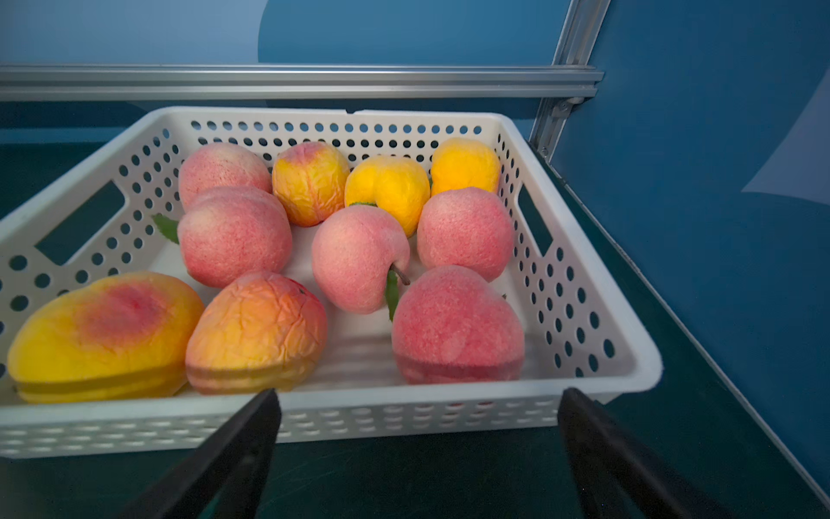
1. For alignment with the basket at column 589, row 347, is a left correction of the hand required? Answer in JSON.
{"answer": false}
2. Estimate how much forward motion is left before the fingertips draw even with the basket. In centimeters, please. Answer in JSON.
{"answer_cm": 5.6}
